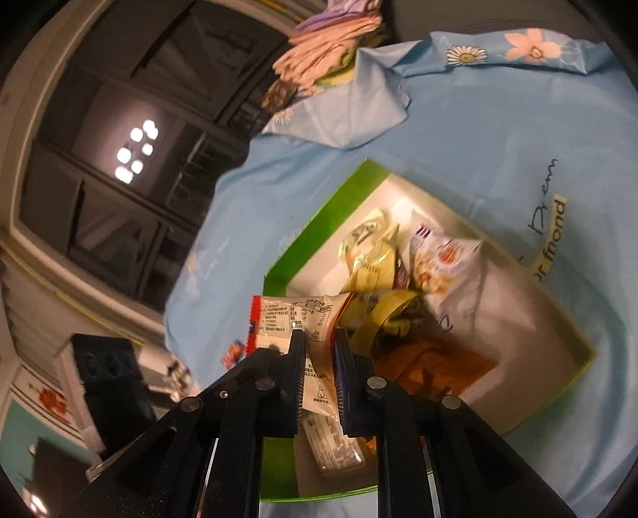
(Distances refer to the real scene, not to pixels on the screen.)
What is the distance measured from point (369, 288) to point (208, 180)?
1329 mm

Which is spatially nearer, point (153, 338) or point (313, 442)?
point (313, 442)

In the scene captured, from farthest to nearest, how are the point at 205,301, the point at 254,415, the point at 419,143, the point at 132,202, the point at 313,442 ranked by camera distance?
the point at 132,202, the point at 205,301, the point at 419,143, the point at 313,442, the point at 254,415

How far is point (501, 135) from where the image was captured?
0.580 ft

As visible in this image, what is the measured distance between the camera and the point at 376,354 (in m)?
0.137

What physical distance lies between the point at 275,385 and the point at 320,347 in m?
0.042

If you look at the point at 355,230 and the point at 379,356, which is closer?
the point at 379,356

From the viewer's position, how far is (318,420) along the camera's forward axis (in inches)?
6.64

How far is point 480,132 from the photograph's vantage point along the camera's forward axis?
208mm

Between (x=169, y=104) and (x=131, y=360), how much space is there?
53.85 inches

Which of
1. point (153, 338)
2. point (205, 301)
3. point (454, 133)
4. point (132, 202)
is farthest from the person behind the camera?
point (153, 338)

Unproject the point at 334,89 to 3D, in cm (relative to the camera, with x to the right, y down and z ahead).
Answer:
(3.9, -41.5, 44.5)

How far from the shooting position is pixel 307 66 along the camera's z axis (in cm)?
45.9

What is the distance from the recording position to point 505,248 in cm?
14.7

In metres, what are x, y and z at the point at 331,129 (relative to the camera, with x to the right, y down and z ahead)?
(0.032, -0.326, 0.494)

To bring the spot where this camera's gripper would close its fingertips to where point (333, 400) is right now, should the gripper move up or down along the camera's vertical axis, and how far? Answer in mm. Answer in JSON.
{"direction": "down", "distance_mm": 26}

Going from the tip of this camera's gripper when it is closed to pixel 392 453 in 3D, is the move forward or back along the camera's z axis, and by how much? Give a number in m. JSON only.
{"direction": "back", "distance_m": 0.082}

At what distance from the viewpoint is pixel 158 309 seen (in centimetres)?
145.4

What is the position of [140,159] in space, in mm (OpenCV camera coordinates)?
(-990, -634, 1008)

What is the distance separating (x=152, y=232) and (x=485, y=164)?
60.33 inches

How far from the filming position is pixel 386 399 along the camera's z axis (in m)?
0.069

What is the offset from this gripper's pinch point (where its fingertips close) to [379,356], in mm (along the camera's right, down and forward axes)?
(35, 13, 7)

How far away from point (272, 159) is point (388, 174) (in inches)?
16.51

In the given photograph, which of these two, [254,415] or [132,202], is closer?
[254,415]

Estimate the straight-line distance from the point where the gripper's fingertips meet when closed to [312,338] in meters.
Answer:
0.011

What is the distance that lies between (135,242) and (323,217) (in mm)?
1450

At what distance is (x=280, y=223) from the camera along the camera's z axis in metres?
0.627
